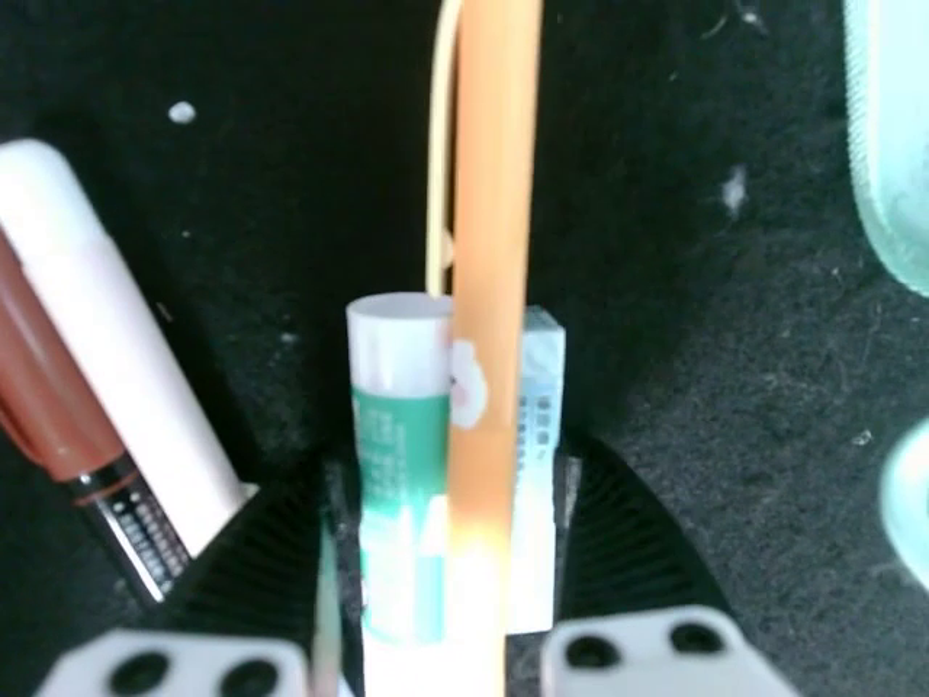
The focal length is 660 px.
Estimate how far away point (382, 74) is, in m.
0.115
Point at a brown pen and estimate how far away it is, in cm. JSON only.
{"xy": [51, 407], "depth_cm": 11.6}
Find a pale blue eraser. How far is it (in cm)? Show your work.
Location: (545, 436)
Edge pixels: (530, 631), (544, 311)
Apparent span = sqrt((544 - 530)**2 + (631 - 311)**2) = 320 px
True span ~ 6.4 cm
Distance = focal length * true span / apparent span = 660 * 6.4 / 320 = 13.2 cm
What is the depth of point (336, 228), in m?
0.122
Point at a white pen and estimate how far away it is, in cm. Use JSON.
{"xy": [109, 349], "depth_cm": 11.4}
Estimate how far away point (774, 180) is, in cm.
12.9
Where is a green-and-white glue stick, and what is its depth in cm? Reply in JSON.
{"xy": [395, 479], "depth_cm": 11.3}
